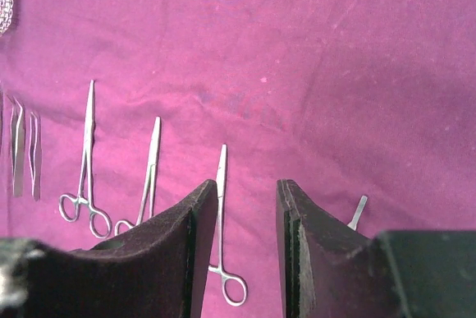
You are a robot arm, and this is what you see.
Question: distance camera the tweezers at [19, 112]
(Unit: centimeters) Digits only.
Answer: 33.8

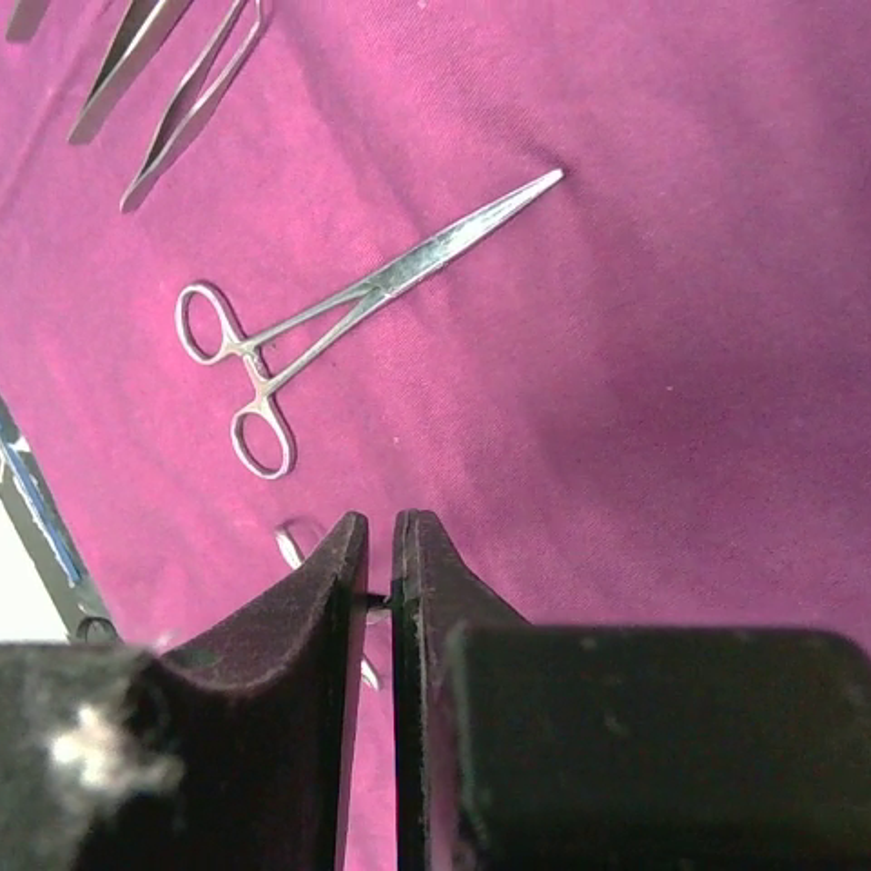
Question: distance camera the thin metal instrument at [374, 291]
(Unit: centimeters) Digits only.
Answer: 19.1

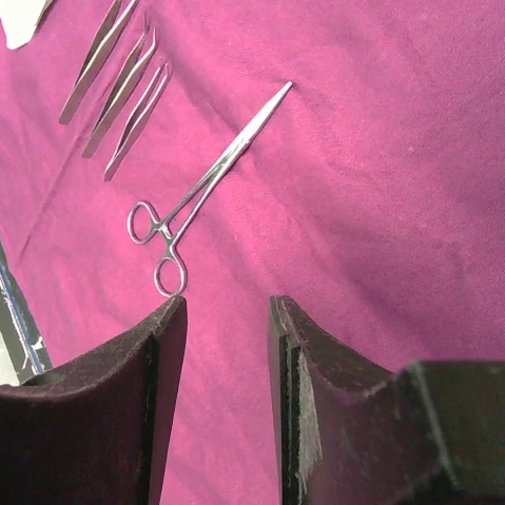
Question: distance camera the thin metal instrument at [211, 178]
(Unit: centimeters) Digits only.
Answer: 24.6

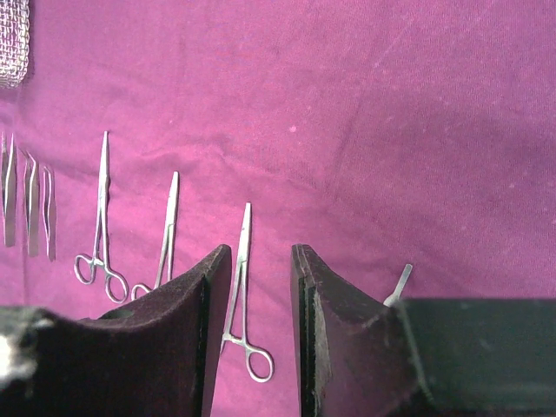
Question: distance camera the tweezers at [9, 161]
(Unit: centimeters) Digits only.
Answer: 35.0

